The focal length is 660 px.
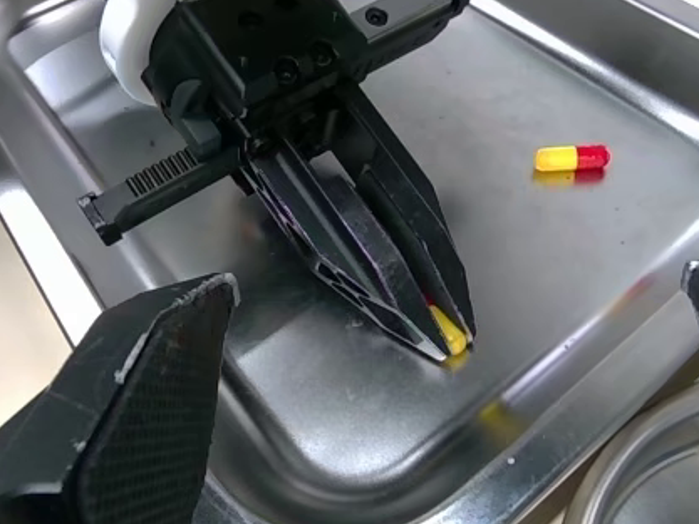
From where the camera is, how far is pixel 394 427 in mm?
159

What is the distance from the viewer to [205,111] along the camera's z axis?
16.8 cm

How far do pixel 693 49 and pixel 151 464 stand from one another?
0.203 metres

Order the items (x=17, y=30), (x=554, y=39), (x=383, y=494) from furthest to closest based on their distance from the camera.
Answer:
1. (x=17, y=30)
2. (x=554, y=39)
3. (x=383, y=494)

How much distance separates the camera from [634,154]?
0.200m

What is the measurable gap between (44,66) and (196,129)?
14.0 cm

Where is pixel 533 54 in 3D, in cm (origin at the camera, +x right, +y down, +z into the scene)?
(6.8, -7.7, 23.5)

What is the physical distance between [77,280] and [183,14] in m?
0.071

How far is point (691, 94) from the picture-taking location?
0.201 m

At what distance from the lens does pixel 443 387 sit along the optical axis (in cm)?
16.4

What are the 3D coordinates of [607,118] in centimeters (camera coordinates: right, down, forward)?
(8.6, -4.8, 21.1)

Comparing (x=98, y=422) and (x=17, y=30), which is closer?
(x=98, y=422)

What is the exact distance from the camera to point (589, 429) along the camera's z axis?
0.434 ft

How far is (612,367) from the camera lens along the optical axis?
0.140m

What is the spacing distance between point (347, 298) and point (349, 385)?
2.4cm

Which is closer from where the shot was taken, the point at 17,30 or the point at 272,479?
the point at 272,479

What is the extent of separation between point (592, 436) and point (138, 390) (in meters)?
0.096

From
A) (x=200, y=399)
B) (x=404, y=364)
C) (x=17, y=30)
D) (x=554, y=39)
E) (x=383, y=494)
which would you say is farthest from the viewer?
(x=17, y=30)

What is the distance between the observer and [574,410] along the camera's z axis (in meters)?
0.136

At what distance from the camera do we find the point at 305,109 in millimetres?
169

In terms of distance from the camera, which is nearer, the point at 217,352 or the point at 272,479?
the point at 217,352

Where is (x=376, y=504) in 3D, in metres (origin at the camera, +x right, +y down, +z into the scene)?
(0.006, 0.054, 0.146)

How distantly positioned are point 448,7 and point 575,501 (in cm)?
12.3
